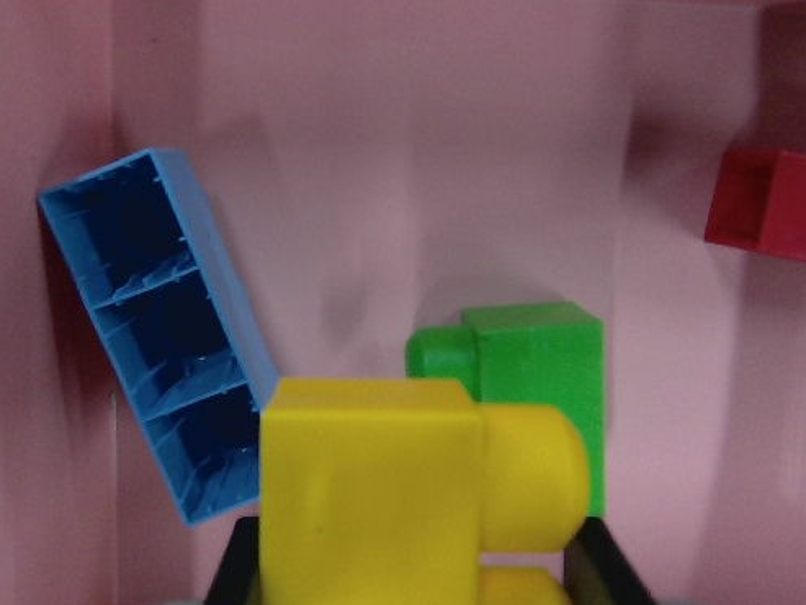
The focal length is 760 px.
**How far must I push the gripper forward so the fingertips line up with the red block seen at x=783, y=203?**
~7.3 cm.

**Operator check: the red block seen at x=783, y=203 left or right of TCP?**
Right.

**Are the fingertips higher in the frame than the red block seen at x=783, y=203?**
No.

